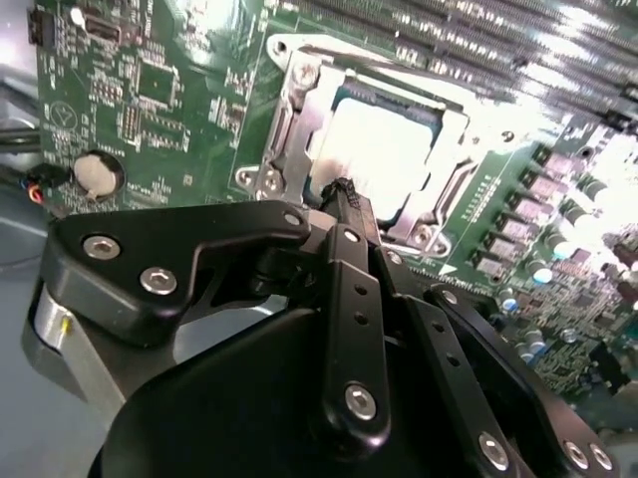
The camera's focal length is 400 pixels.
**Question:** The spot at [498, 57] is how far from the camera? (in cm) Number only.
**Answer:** 14.0

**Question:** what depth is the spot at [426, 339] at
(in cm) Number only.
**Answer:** 8.8

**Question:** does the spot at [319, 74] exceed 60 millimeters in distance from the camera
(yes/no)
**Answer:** Yes

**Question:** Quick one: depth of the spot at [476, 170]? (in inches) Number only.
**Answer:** 6.3

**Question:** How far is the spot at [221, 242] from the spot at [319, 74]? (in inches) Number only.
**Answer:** 3.4

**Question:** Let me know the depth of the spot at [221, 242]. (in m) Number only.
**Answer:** 0.090

